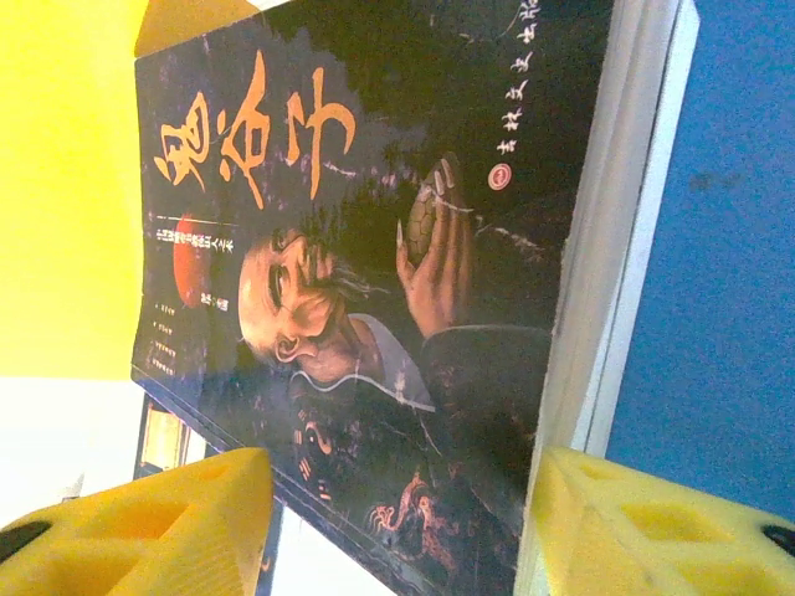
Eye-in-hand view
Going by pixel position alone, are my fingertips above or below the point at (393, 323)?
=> Below.
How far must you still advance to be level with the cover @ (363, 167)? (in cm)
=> Roughly 5.1 cm.
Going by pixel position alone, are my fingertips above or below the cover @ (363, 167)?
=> Below.
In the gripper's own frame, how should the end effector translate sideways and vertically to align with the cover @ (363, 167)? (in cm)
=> 1.0 cm to the left, then 4.7 cm up.
